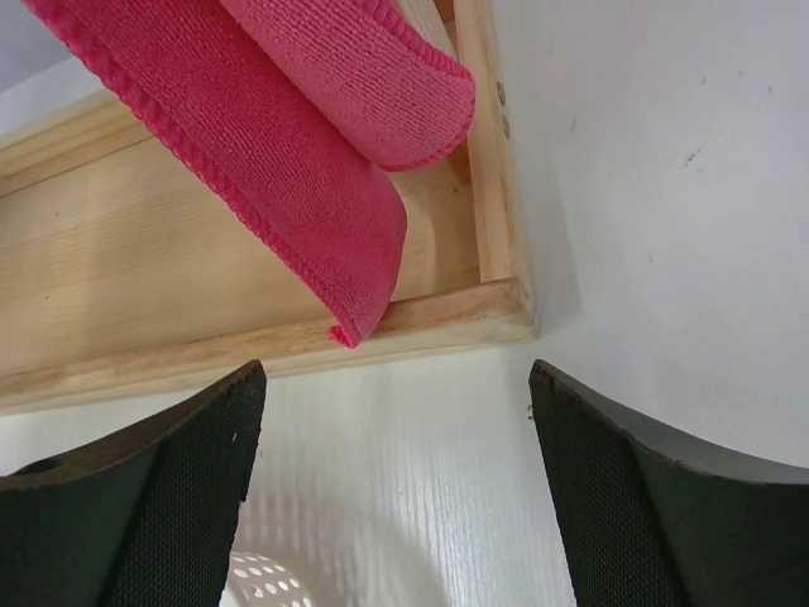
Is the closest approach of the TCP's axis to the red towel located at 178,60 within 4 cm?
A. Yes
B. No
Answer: B.
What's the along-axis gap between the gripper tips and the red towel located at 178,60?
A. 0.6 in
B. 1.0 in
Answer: B.
